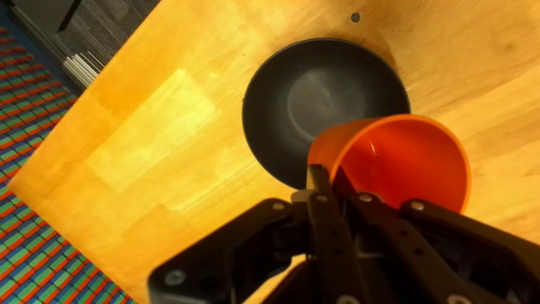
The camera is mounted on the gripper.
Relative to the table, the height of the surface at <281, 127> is 1.8 cm.
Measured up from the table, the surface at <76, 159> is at 0.0 cm.
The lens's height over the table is 36.2 cm.
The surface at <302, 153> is 1.9 cm above the table.
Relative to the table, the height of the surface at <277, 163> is 4.8 cm.
